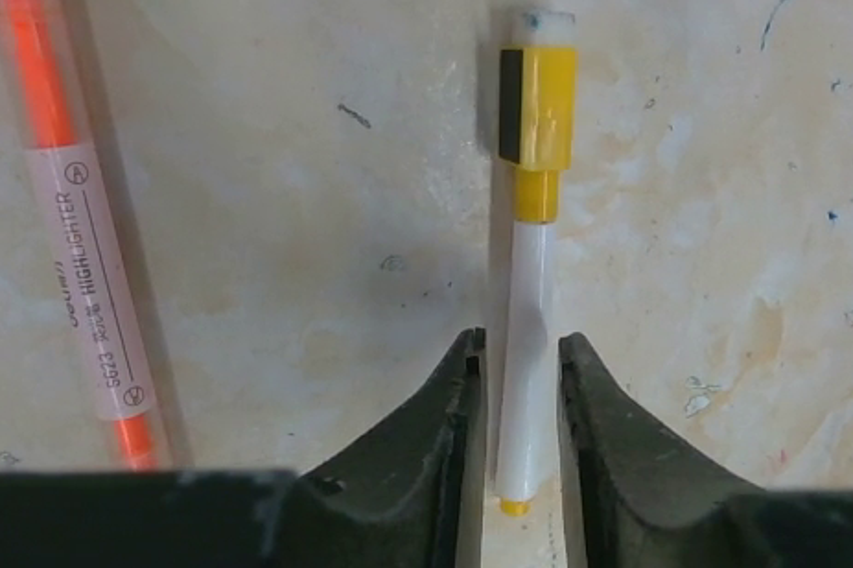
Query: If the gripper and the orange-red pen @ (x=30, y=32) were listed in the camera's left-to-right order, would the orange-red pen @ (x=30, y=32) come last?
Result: no
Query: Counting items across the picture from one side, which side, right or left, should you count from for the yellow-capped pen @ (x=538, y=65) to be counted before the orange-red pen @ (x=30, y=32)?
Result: right
